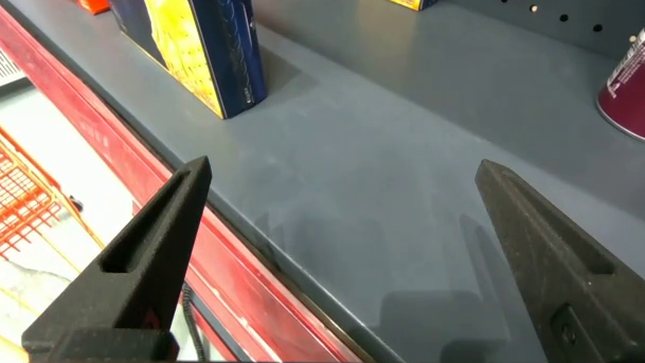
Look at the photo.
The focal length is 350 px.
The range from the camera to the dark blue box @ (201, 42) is 0.193 m.
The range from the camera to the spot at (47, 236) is 1.168 m.
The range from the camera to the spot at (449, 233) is 0.174 m.
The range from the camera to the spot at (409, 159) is 0.208 m.
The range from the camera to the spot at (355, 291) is 0.154 m.
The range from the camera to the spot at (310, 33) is 0.312 m.
